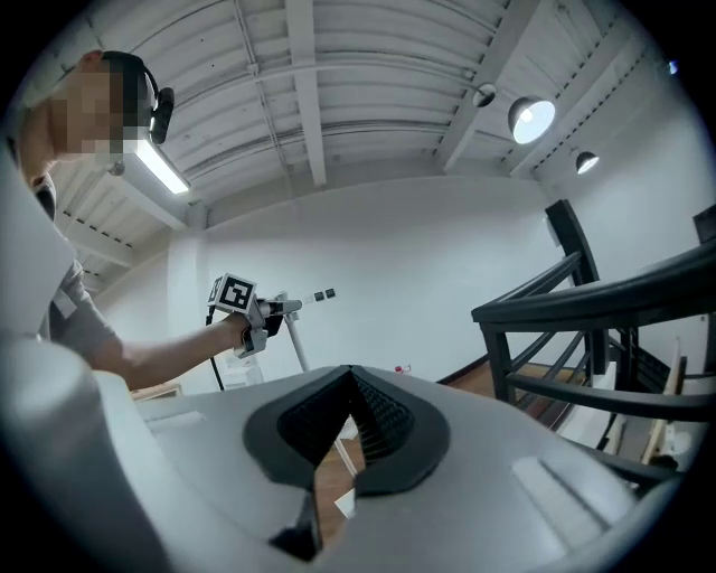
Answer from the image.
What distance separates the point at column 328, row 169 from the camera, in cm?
201.7 cm
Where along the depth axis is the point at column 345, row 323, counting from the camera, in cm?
173.1 cm
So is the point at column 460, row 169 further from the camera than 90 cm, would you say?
yes
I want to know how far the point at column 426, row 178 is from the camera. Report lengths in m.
2.109 m
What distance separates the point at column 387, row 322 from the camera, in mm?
1754 mm
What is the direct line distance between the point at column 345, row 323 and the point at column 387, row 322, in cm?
45.3 cm
